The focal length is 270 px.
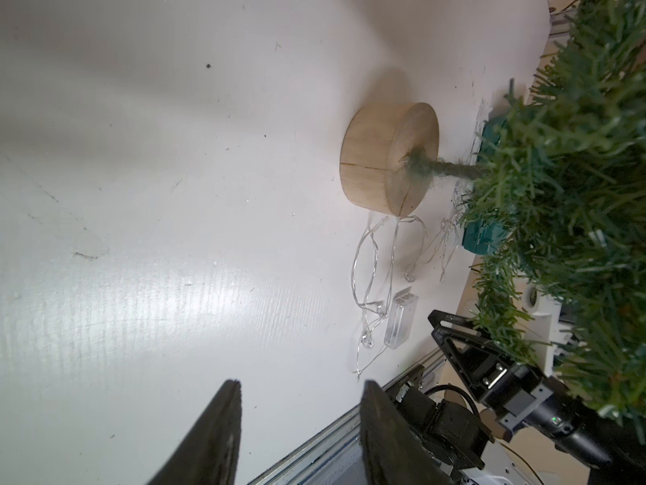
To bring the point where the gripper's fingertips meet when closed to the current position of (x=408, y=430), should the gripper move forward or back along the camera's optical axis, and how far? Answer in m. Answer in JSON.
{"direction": "back", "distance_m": 0.022}

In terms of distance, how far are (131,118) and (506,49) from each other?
0.564 meters

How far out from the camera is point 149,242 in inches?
6.07

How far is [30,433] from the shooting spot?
13.6 centimetres

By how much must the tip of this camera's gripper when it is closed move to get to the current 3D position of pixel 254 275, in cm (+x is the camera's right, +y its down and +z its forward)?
(-4.9, -2.5, 12.3)

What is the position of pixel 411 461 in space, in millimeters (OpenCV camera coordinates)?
(20, 47, 63)

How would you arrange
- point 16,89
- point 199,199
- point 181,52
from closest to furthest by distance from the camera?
point 16,89 → point 181,52 → point 199,199

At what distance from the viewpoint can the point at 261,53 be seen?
0.564ft

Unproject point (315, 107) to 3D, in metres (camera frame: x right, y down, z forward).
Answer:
(-0.007, -0.101, 0.215)

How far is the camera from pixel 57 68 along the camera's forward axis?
4.28 inches

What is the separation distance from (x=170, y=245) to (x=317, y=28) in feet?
0.581

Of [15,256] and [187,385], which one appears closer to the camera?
[15,256]

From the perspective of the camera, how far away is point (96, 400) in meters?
0.156

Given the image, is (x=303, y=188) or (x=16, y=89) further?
(x=303, y=188)

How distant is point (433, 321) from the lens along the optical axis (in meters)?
0.374

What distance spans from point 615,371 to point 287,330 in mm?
218

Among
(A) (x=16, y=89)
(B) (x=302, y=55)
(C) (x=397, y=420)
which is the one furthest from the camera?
(B) (x=302, y=55)

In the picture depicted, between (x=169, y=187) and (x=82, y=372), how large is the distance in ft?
0.370

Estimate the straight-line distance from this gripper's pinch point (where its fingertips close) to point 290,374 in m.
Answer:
0.216

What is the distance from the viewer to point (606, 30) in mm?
128

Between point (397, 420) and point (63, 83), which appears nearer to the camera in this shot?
point (397, 420)

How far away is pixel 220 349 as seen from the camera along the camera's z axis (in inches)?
8.45

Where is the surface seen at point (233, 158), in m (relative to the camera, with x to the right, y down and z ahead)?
(-0.061, -0.053, 0.178)

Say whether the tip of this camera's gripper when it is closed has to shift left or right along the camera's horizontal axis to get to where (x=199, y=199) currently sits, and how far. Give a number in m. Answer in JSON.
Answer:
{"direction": "left", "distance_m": 0.073}

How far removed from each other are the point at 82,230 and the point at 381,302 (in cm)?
35.2

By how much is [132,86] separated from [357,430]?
0.530m

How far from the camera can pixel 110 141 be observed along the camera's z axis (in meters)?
0.128
